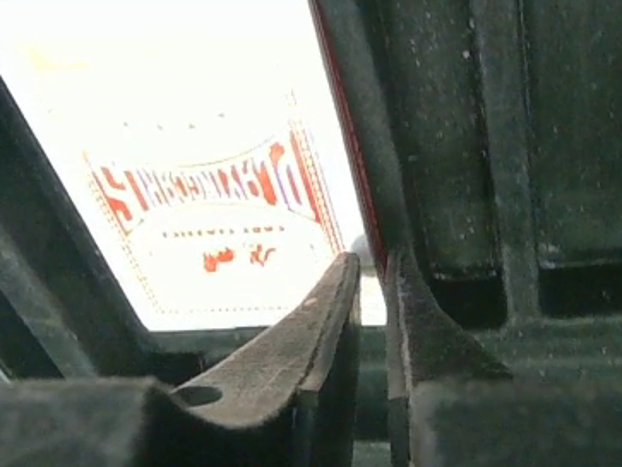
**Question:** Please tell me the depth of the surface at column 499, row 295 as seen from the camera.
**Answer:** 16.3 centimeters

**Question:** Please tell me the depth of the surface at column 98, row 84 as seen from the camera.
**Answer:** 13.5 centimeters

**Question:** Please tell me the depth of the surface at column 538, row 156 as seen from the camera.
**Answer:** 14.4 centimeters

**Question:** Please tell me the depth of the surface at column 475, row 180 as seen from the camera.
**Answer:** 15.1 centimeters

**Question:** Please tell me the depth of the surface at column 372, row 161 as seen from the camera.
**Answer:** 14.0 centimeters

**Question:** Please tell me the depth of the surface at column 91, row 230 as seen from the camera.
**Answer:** 16.2 centimeters

